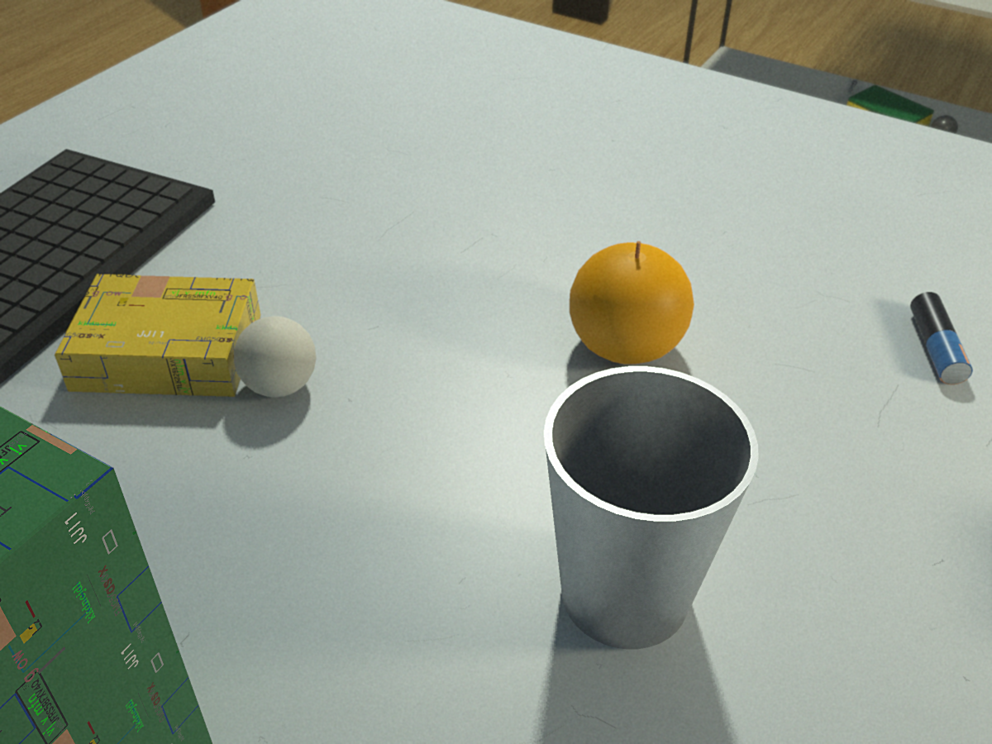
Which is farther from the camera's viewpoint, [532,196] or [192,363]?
[532,196]

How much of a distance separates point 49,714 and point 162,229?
0.419 metres

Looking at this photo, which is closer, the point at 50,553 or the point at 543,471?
the point at 50,553

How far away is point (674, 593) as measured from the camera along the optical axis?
1.408 feet

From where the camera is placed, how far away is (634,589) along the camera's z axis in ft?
1.386

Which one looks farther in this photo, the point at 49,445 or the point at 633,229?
the point at 633,229

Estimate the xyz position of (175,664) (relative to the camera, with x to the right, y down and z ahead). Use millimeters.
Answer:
(-117, 107, 375)

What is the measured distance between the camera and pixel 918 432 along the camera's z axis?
22.31 inches

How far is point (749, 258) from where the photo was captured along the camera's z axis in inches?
26.96

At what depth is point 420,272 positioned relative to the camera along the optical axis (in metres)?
0.669

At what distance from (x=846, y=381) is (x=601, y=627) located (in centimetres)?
23.8

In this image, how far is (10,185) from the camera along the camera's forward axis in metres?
0.740

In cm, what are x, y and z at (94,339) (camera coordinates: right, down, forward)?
(-22.4, -1.8, 57.2)

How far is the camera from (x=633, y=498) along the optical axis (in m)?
0.486

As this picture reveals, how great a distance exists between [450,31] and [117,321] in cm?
48.7

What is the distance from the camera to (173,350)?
0.565 metres

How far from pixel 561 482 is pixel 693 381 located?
81mm

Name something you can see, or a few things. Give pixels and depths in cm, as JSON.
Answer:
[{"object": "box", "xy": [158, 336], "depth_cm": 57.4}, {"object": "battery", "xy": [941, 338], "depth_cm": 60.0}]
